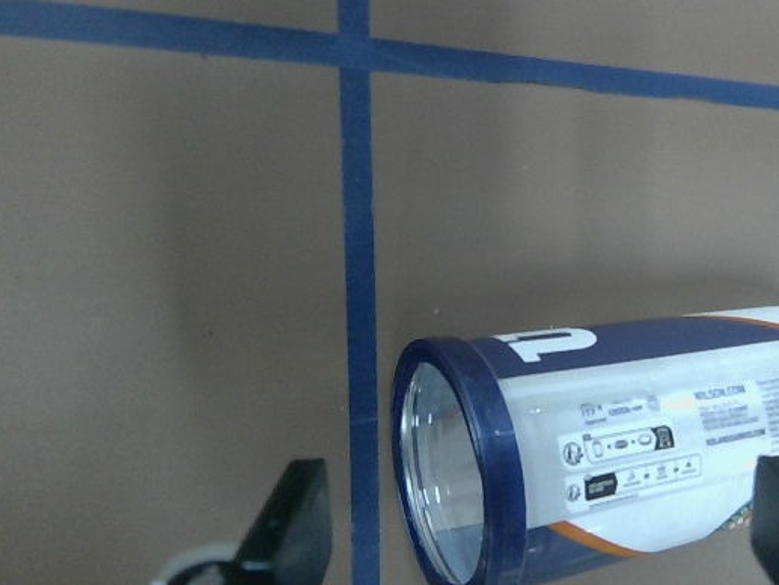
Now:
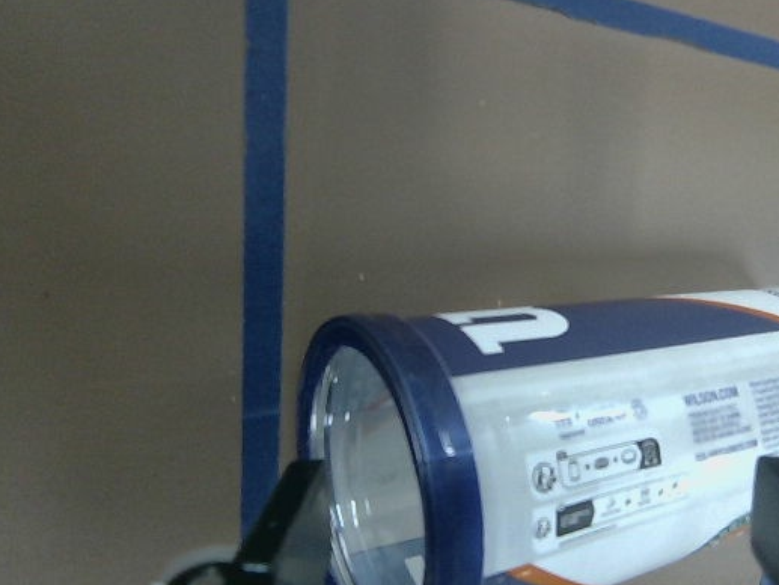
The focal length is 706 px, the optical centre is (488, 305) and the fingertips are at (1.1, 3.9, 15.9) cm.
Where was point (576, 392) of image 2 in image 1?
[599, 389]
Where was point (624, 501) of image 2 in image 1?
[643, 475]
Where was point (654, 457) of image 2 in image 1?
[668, 441]
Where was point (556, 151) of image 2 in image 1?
[592, 200]
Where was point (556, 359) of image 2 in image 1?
[584, 365]
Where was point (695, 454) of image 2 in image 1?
[705, 439]
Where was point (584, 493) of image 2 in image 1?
[607, 467]
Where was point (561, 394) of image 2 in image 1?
[586, 391]
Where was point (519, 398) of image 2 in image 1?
[551, 394]
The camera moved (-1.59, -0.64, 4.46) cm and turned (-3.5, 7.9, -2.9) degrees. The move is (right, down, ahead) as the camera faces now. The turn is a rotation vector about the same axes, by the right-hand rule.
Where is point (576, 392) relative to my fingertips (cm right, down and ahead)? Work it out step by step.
Match in image 1: (599, 389)
Lens distortion: small
Without the rotation = (599, 389) rotated by (3.5, -7.9, 2.9) degrees = (497, 348)
Shift in x = 497 − 576 = -79 px
Pixels from centre = 497 − 488 = 9 px
Depth = (focal length × move right − pixels from centre × move ahead) ÷ shift = (706 × (-1.59) − 9 × 4.46) ÷ (-79) = (-1122.54 − 40.14) ÷ (-79) = -1162.68 ÷ (-79) = 14.7 cm
Right of the camera = (x − centre x) × depth ÷ focal length = (576 − 488) × 14.7 ÷ 706 = 1.8 cm
Down from the camera = (y − centre y) × depth ÷ focal length = (392 − 305) × 14.7 ÷ 706 = 1.8 cm
Offset = (right, down, depth) − fingertips = (1.8, 1.8, 14.7) − (1.1, 3.9, 15.9) = (0.7, -2.1, -1.2) cm
Between the fingers? no
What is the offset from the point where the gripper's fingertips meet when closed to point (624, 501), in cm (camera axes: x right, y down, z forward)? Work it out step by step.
Match in image 1: (643, 475)
Lens distortion: small
Without the rotation = (643, 475) rotated by (3.5, -7.9, 2.9) degrees = (535, 432)
Shift in x = 535 − 624 = -89 px
Pixels from centre = 535 − 488 = 47 px
Depth = (focal length × move right − pixels from centre × move ahead) ÷ shift = (706 × (-1.59) − 47 × 4.46) ÷ (-89) = (-1122.54 − 209.62) ÷ (-89) = -1332.16 ÷ (-89) = 15.0 cm
Right of the camera = (x − centre x) × depth ÷ focal length = (624 − 488) × 15.0 ÷ 706 = 2.9 cm
Down from the camera = (y − centre y) × depth ÷ focal length = (501 − 305) × 15.0 ÷ 706 = 4.2 cm
Offset = (right, down, depth) − fingertips = (2.9, 4.2, 15.0) − (1.1, 3.9, 15.9) = (1.8, 0.3, -0.9) cm
Between the fingers? yes
